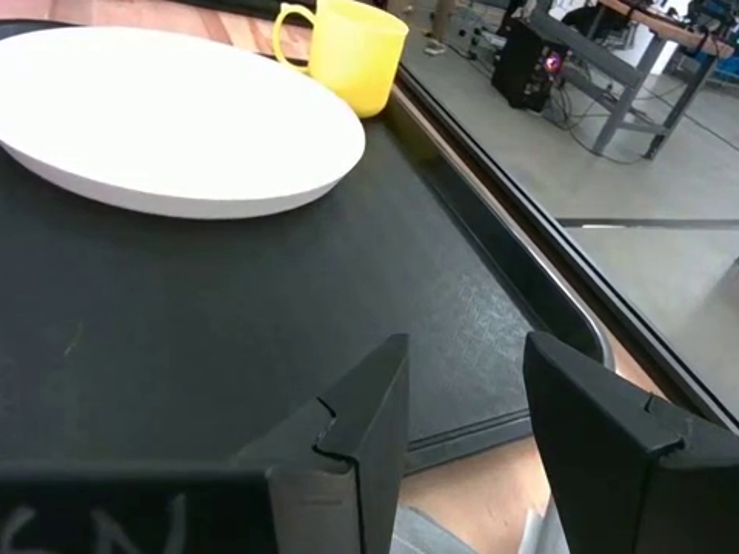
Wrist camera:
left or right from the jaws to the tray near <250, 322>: left
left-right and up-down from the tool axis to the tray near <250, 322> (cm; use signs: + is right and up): (-10.7, -6.0)
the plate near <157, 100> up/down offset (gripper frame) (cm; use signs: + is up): 4.9
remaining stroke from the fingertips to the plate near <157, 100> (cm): 32.6
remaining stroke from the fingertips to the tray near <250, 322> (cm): 14.5
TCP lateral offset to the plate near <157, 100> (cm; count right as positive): -22.9
